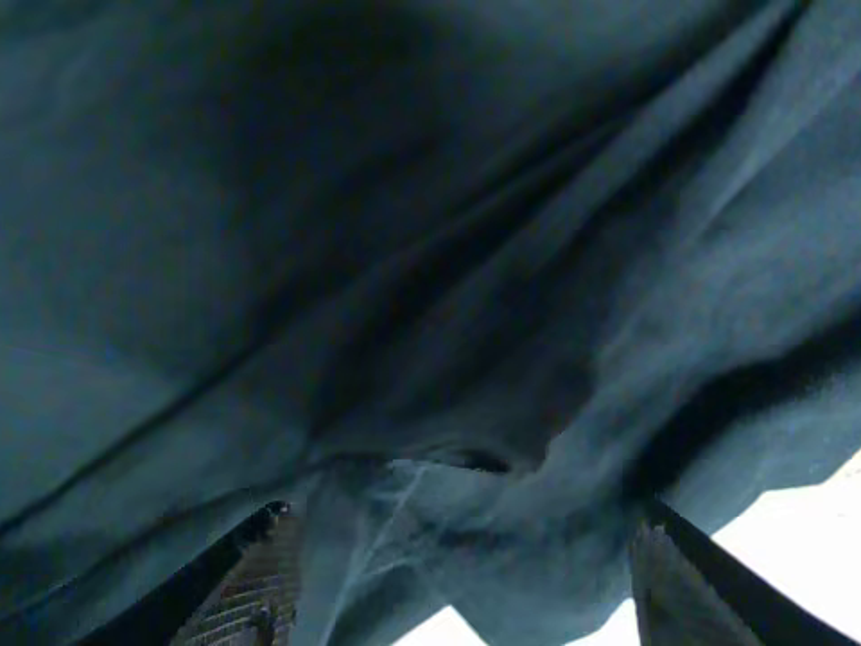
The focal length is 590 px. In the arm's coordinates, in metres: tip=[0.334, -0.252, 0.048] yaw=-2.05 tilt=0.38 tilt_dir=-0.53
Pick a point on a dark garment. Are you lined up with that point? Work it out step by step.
Dark garment: pixel (313, 244)
Spot straight below the gripper: (446, 446)
Offset right in the image ≈ -0.033 m
Offset up in the image ≈ 0.048 m
Image right, in the arm's axes = (cos(yaw), sin(yaw)) = (cos(-2.05), sin(-2.05)) = (-0.461, -0.887)
Image up, in the arm's axes = (-sin(yaw), cos(yaw)) = (0.887, -0.461)
Move = offset right · image right + offset up · image up = -0.033 · (-0.461, -0.887) + 0.048 · (0.887, -0.461) = (0.058, 0.007) m
Target = tip + move = (0.334, -0.252) + (0.058, 0.007) = (0.392, -0.245) m
Length of the move = √(0.058² + 0.007²) = 0.058 m
Lined up (within 0.02 m)? 0.058 ≥ 0.02, so no
